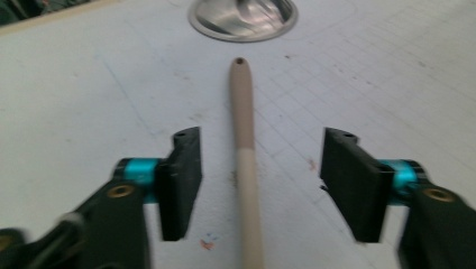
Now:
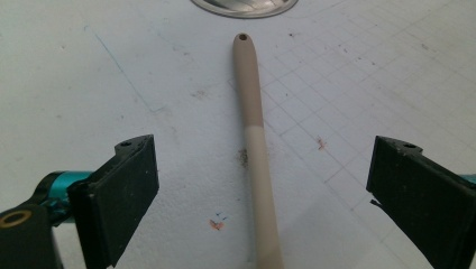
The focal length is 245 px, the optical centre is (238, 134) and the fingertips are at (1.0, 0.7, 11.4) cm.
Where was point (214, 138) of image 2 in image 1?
[209, 159]
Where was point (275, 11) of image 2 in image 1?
[273, 34]
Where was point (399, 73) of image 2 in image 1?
[394, 91]
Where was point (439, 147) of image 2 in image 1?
[435, 167]
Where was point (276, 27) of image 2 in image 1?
[273, 50]
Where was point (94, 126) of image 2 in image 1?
[99, 148]
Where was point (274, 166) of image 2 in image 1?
[265, 187]
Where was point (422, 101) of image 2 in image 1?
[418, 119]
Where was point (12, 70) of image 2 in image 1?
[30, 97]
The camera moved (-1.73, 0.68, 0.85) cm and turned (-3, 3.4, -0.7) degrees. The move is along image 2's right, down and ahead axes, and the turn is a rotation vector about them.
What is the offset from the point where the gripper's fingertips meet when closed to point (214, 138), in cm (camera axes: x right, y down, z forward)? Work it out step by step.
Same point in image 1: (209, 159)
Lens distortion: small
Without the rotation = (209, 159) rotated by (3, -3.4, 0.7) degrees = (194, 146)
Disparity in x = 194 - 214 = -20 px
Pixels from centre = 194 - 238 = -44 px
Depth = (focal length * move right - pixels from centre * move ahead) / disparity = (245 * (-1.73) - (-44) * 0.85) / (-20) = (-423.85 - (-37.4)) / (-20) = -386.45 / (-20) = 19.3 cm
Right of the camera = (x - centre x) * depth / focal length = (214 - 238) * 19.3 / 245 = -1.9 cm
Down from the camera = (y - centre y) * depth / focal length = (138 - 134) * 19.3 / 245 = 0.3 cm
Offset = (right, down, depth) - fingertips = (-1.9, 0.3, 19.3) - (1.0, 0.7, 11.4) = (-2.9, -0.4, 7.9) cm
Would the fingertips close on that exact spot? no
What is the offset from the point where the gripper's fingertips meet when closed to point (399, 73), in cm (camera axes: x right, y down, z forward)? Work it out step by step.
Same point in image 1: (394, 91)
Lens distortion: small
Without the rotation = (394, 91) rotated by (3, -3.4, 0.7) degrees = (376, 81)
Disparity in x = 376 - 399 = -23 px
Pixels from centre = 376 - 238 = 138 px
Depth = (focal length * move right - pixels from centre * move ahead) / disparity = (245 * (-1.73) - 138 * 0.85) / (-23) = (-423.85 - 117.3) / (-23) = -541.15 / (-23) = 23.5 cm
Right of the camera: about 15.6 cm
Down from the camera: about -5.9 cm
Offset = (right, down, depth) - fingertips = (15.6, -5.9, 23.5) - (1.0, 0.7, 11.4) = (14.6, -6.6, 12.1) cm
Would the fingertips close on that exact spot? no
